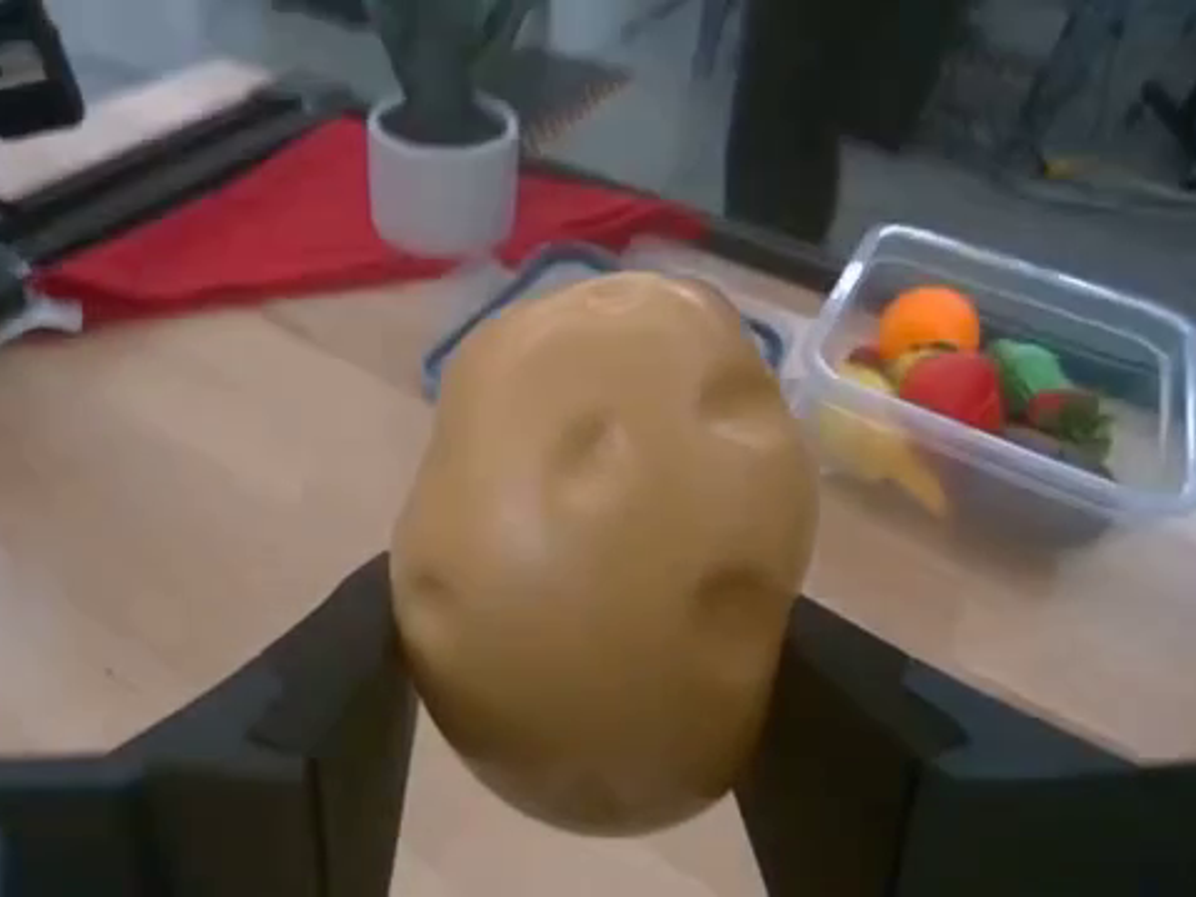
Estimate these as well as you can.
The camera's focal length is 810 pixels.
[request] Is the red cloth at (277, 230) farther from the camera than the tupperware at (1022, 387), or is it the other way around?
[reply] red cloth
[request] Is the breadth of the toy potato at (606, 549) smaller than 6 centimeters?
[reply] yes
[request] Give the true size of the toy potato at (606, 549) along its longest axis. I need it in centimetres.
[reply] 6.1
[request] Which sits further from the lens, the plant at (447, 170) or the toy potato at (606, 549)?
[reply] plant
